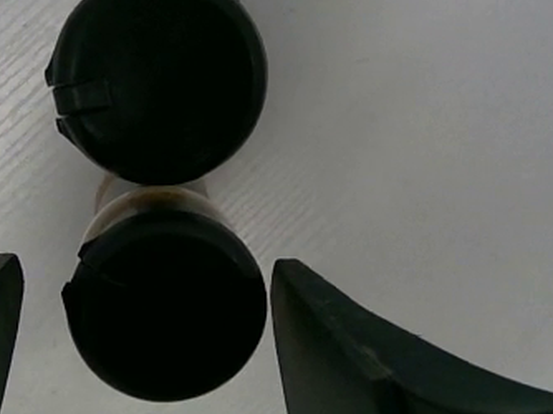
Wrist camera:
* **distance camera to the round black cap seen at (166,302):** 0.126 metres
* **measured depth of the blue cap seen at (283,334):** blue cap not found
* **the point at (360,320) to the point at (502,370) straight line:** 0.189 metres
* **camera depth of the point at (230,201):** 0.232 metres
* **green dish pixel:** not in frame
